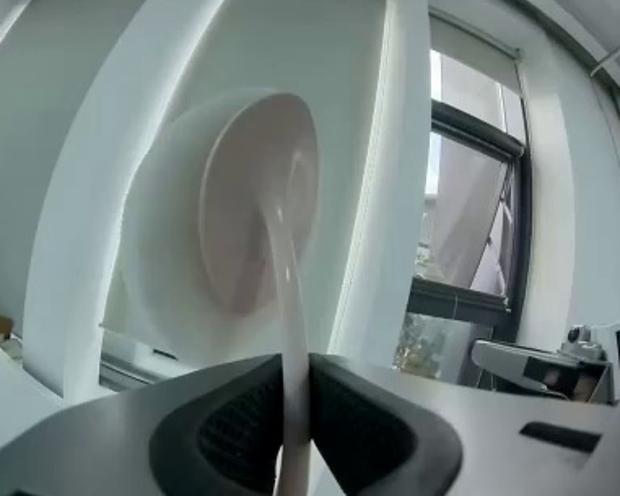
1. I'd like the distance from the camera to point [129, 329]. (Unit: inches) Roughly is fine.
Around 32 inches.
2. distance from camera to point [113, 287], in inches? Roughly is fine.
That's 32 inches.
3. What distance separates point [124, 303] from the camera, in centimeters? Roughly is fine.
Depth: 83 centimeters.
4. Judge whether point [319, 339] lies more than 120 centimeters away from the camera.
No.
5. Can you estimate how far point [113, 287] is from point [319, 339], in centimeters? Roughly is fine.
My estimate is 85 centimeters.
